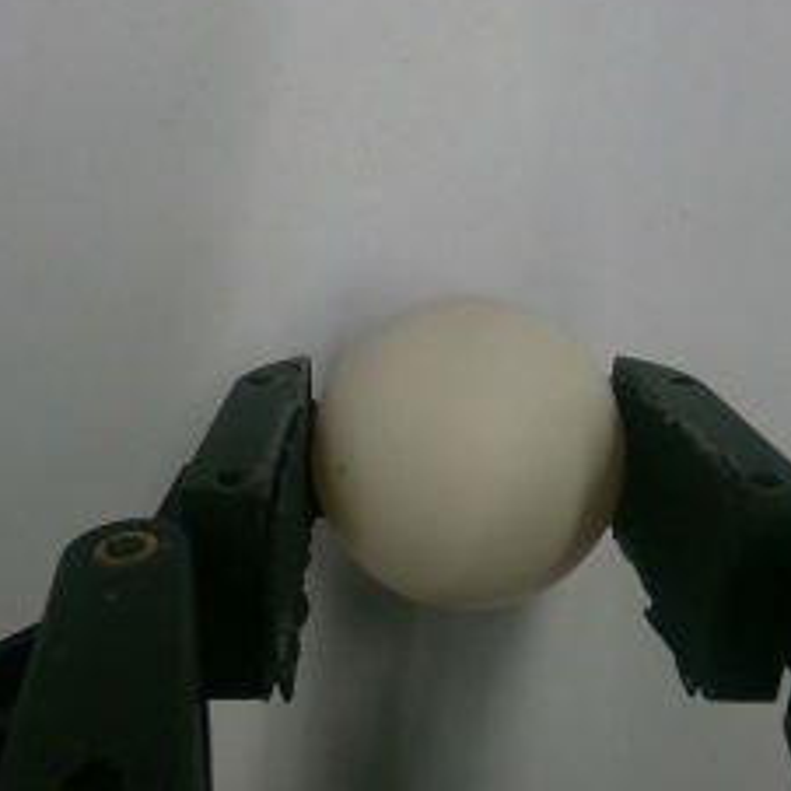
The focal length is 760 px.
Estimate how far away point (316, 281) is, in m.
0.125
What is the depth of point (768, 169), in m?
0.125
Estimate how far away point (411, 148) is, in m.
0.125
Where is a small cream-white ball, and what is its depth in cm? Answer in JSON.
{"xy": [470, 453], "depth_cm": 7.4}
